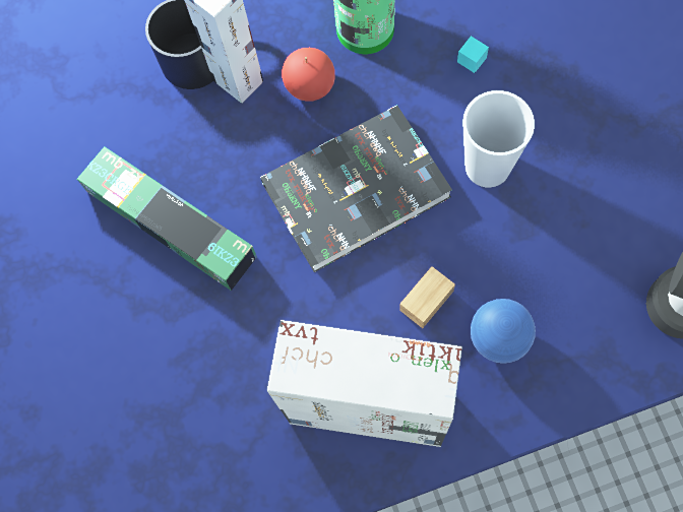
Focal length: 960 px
the mug at (177, 39) compared to the ball at (502, 330), nearer: the ball
the point at (303, 226) observed depth: 105 cm
depth to the cup at (495, 132): 106 cm
viewer distance to the point at (361, 348): 82 cm
depth reading for the book at (356, 188): 106 cm
viewer distance to the point at (156, 404): 102 cm
viewer distance to the point at (381, 201): 105 cm
